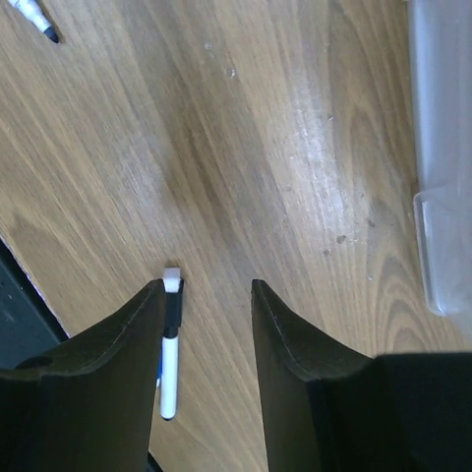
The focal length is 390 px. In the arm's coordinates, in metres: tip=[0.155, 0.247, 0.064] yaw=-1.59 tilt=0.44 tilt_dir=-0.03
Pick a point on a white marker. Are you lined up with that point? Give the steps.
White marker: pixel (173, 282)
Spot straight below the gripper: (209, 233)
Offset right in the image ≈ -0.019 m
Offset up in the image ≈ -0.022 m
Image right, in the arm's axes = (cos(yaw), sin(yaw)) = (cos(-1.59), sin(-1.59)) = (-0.019, -1.000)
Image up, in the arm's axes = (-sin(yaw), cos(yaw)) = (1.000, -0.019)
Move = offset right × image right + offset up × image up = -0.019 × (-0.019, -1.000) + (-0.022) × (1.000, -0.019) = (-0.022, 0.019) m
Target = tip + move = (0.155, 0.247) + (-0.022, 0.019) = (0.133, 0.266) m
Distance to move = √((-0.022)² + 0.019²) = 0.029 m
Lined up (within 0.02 m)? 0.029 ≥ 0.02, so no
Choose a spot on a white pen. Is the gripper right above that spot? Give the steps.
White pen: pixel (41, 22)
Spot straight below the gripper: (209, 233)
Offset right in the image ≈ -0.064 m
Offset up in the image ≈ 0.095 m
Image right, in the arm's axes = (cos(yaw), sin(yaw)) = (cos(-1.59), sin(-1.59)) = (-0.019, -1.000)
Image up, in the arm's axes = (-sin(yaw), cos(yaw)) = (1.000, -0.019)
Move = offset right × image right + offset up × image up = -0.064 × (-0.019, -1.000) + 0.095 × (1.000, -0.019) = (0.096, 0.062) m
Target = tip + move = (0.155, 0.247) + (0.096, 0.062) = (0.251, 0.309) m
Distance to move = √(0.096² + 0.062²) = 0.114 m
Lined up (within 0.02 m)? 0.114 ≥ 0.02, so no
